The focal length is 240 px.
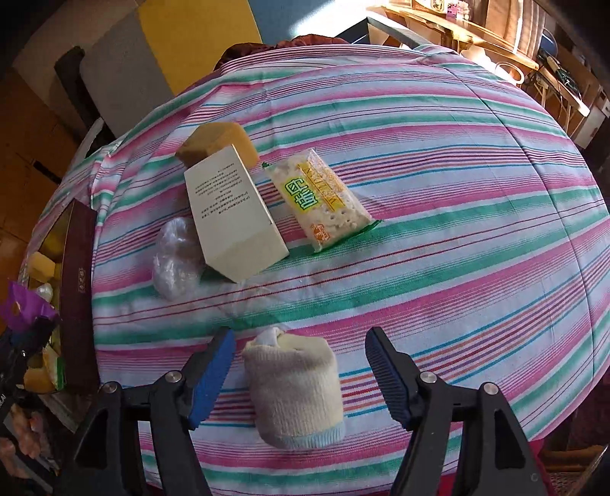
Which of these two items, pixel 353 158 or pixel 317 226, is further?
pixel 353 158

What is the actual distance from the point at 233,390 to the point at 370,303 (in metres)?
0.122

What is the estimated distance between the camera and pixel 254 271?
180 millimetres

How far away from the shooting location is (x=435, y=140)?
19.7cm

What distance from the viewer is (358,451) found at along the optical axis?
125mm

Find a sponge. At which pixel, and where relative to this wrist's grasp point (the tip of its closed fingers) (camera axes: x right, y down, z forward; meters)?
[217, 143], offset (-0.072, -0.144, 0.046)

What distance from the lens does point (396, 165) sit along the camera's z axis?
0.639ft

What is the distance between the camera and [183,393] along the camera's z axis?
0.216 ft

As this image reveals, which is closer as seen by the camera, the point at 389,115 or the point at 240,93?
the point at 389,115

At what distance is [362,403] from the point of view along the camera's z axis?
138 millimetres

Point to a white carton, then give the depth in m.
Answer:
(233,208), 0.148 m

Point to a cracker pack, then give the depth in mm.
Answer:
[320, 200], 174 mm

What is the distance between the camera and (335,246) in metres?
0.170

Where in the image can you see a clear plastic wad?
[177, 260]

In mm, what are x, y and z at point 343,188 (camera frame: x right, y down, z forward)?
(35, -62, 177)

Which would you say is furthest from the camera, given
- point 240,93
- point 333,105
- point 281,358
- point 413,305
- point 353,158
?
point 240,93

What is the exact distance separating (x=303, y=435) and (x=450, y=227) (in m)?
0.186

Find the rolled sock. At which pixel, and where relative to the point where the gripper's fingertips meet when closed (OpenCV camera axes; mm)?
(296, 389), offset (-3, 29, -16)

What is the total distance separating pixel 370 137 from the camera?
210 millimetres

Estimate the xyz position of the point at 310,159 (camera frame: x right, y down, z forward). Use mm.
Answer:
(10, -94, 191)

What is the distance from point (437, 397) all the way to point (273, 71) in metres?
0.414

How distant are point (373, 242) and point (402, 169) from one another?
84 mm
